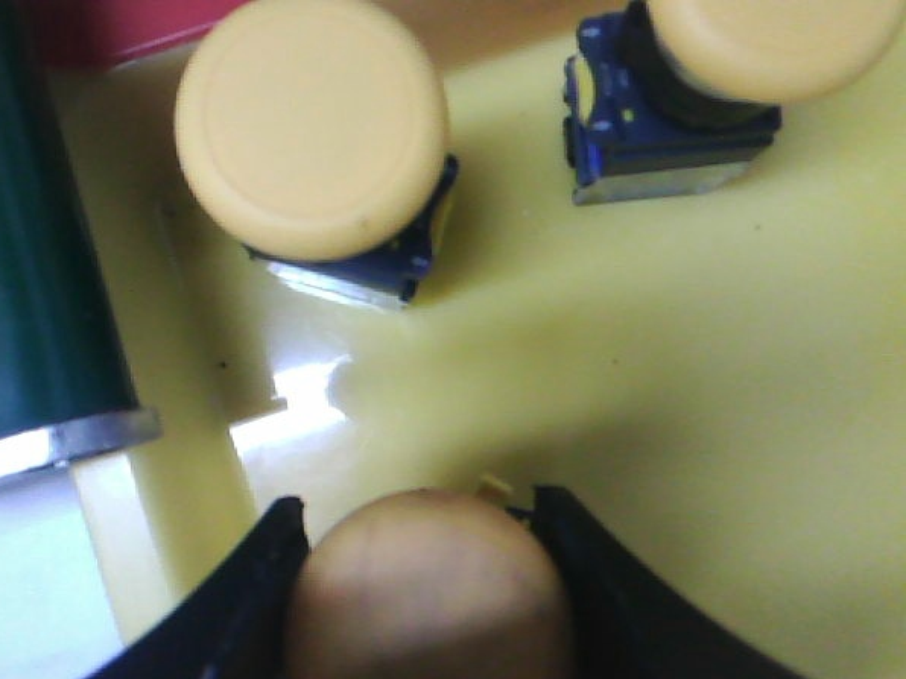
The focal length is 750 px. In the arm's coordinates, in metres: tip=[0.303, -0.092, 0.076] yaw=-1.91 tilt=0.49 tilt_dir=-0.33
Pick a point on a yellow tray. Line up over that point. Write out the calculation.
Yellow tray: at (687, 360)
Spot straight below the gripper: (434, 552)
Offset right in the picture ≈ 0.062 m
Offset up in the picture ≈ 0.036 m
Picture right, in the arm's axes = (cos(yaw), sin(yaw)) = (cos(-1.91), sin(-1.91)) = (-0.333, -0.943)
Picture up, in the arm's axes = (-sin(yaw), cos(yaw)) = (0.943, -0.333)
Move = offset right * picture right + offset up * picture up = 0.062 * (-0.333, -0.943) + 0.036 * (0.943, -0.333) = (0.013, -0.070) m
Target = tip + move = (0.303, -0.092) + (0.013, -0.070) = (0.316, -0.162) m
Length of the move = sqrt(0.013^2 + (-0.070)^2) = 0.071 m
Lined up to begin with (within 0.02 m)? 0.071 >= 0.02, so no
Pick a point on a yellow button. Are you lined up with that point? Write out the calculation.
Yellow button: at (313, 105)
Spot straight below the gripper: (434, 552)
Offset right in the picture ≈ -0.015 m
Offset up in the picture ≈ 0.064 m
Picture right, in the arm's axes = (cos(yaw), sin(yaw)) = (cos(-1.91), sin(-1.91)) = (-0.333, -0.943)
Picture up, in the arm's axes = (-sin(yaw), cos(yaw)) = (0.943, -0.333)
Move = offset right * picture right + offset up * picture up = -0.015 * (-0.333, -0.943) + 0.064 * (0.943, -0.333) = (0.065, -0.007) m
Target = tip + move = (0.303, -0.092) + (0.065, -0.007) = (0.368, -0.099) m
Length of the move = sqrt(0.065^2 + (-0.007)^2) = 0.065 m
Lined up (within 0.02 m)? 0.065 >= 0.02, so no
